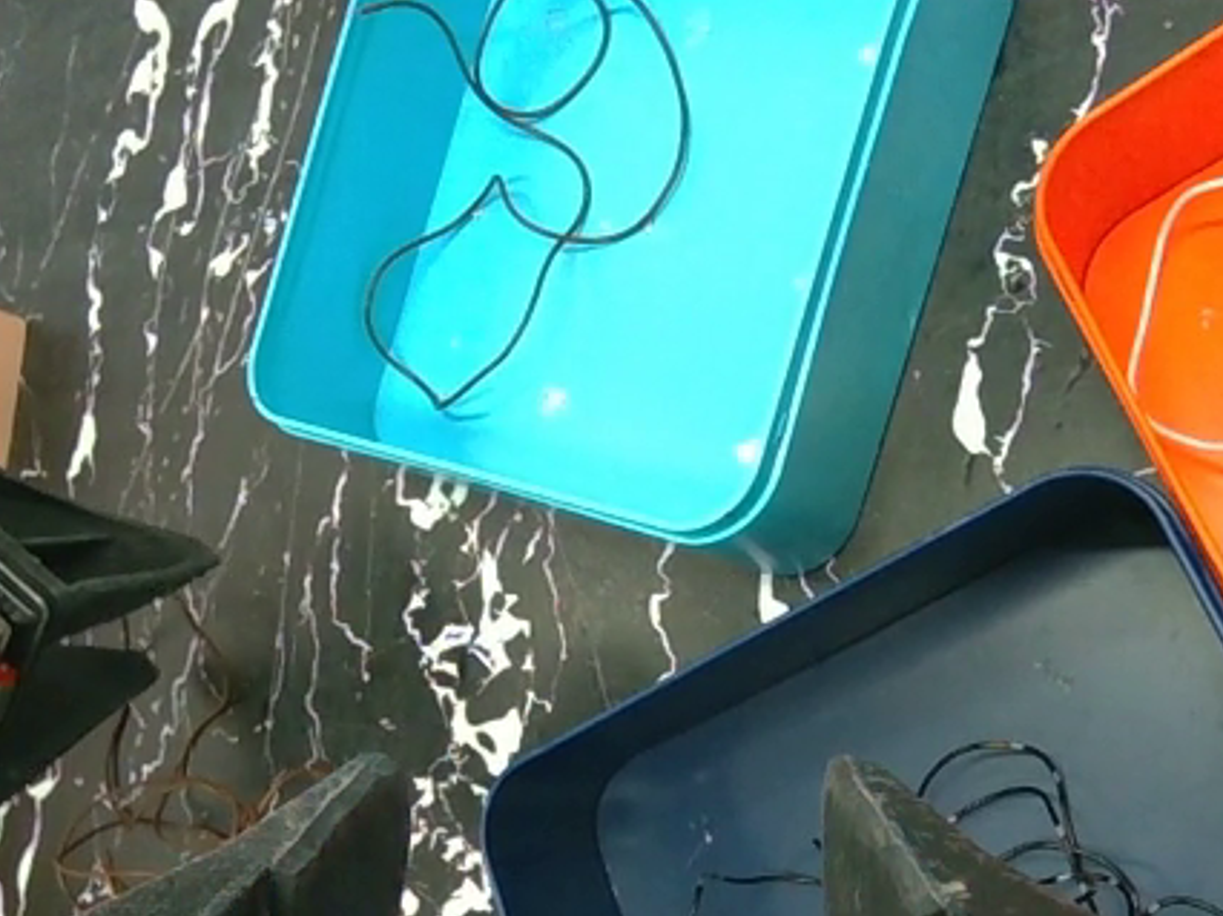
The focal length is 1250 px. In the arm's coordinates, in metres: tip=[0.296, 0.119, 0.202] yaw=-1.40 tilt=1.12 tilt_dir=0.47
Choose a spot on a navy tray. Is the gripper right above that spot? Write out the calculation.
Navy tray: pixel (1046, 636)
Spot straight below the gripper: (1018, 810)
Offset right in the image ≈ 0.009 m
Offset up in the image ≈ 0.043 m
Image right, in the arm's axes = (cos(yaw), sin(yaw)) = (cos(-1.40), sin(-1.40)) = (0.170, -0.985)
Image up, in the arm's axes = (-sin(yaw), cos(yaw)) = (0.985, 0.170)
Move = offset right * image right + offset up * image up = 0.009 * (0.170, -0.985) + 0.043 * (0.985, 0.170) = (0.044, -0.002) m
Goal = tip + move = (0.296, 0.119) + (0.044, -0.002) = (0.340, 0.117) m
Distance to move = sqrt(0.044^2 + (-0.002)^2) = 0.044 m
Lined up (within 0.02 m)? 0.044 >= 0.02, so no
